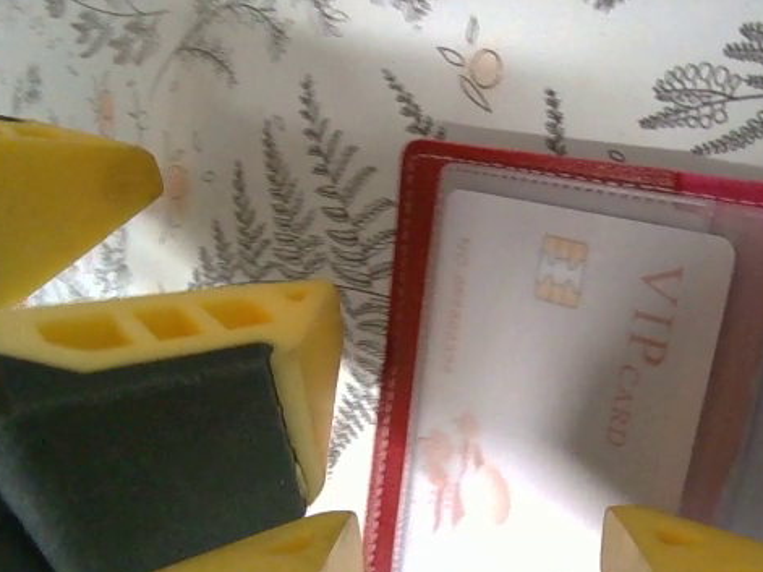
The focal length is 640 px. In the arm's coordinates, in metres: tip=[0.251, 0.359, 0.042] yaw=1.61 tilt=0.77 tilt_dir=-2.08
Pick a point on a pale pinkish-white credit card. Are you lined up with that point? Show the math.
Pale pinkish-white credit card: at (569, 341)
Going straight down, the gripper lands at: (585, 479)
Offset right in the picture ~ -0.003 m
Offset up in the picture ~ 0.026 m
Picture right, in the arm's axes = (cos(yaw), sin(yaw)) = (cos(1.61), sin(1.61)) = (-0.039, 0.999)
Picture up, in the arm's axes = (-sin(yaw), cos(yaw)) = (-0.999, -0.039)
Move = offset right * picture right + offset up * picture up = -0.003 * (-0.039, 0.999) + 0.026 * (-0.999, -0.039) = (-0.026, -0.004) m
Goal = tip + move = (0.251, 0.359) + (-0.026, -0.004) = (0.225, 0.355) m
Distance to move = sqrt((-0.026)**2 + (-0.004)**2) = 0.026 m
Lined up (within 0.02 m)? 0.026 >= 0.02, so no
